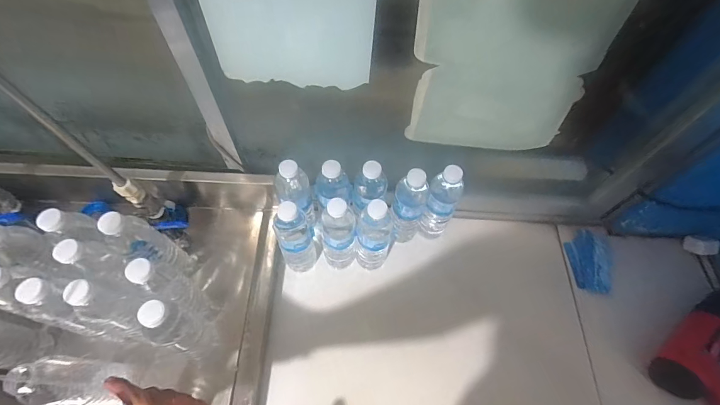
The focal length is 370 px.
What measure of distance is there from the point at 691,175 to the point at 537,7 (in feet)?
1.599

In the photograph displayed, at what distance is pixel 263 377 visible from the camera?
633 mm

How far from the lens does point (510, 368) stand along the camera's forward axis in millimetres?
672

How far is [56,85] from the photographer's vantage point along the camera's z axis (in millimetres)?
600

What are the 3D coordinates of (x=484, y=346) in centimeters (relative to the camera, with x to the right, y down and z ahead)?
(22.9, 26.6, 67.6)

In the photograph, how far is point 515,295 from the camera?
0.733 meters

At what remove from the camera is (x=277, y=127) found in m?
0.608

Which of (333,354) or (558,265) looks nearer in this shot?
(333,354)

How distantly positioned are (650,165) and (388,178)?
1.551 ft

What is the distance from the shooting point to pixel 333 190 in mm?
660

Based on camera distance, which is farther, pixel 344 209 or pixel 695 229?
pixel 695 229

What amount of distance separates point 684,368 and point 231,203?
87.5 centimetres

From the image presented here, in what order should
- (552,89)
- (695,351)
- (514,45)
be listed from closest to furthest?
(514,45) → (552,89) → (695,351)

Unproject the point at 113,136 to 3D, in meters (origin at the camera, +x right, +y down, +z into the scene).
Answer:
(-0.470, -0.127, 0.699)

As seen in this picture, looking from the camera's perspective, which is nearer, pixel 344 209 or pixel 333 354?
pixel 344 209

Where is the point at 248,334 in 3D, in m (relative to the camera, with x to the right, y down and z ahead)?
(-0.192, 0.227, 0.630)

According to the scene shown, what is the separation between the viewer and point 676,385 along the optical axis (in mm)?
617

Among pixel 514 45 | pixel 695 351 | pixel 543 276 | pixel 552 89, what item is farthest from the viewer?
pixel 543 276

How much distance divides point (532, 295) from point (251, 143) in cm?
61.3

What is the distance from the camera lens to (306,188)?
0.664m

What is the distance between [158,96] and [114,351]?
1.416ft

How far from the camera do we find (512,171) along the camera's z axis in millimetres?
992

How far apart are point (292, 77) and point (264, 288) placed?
378mm
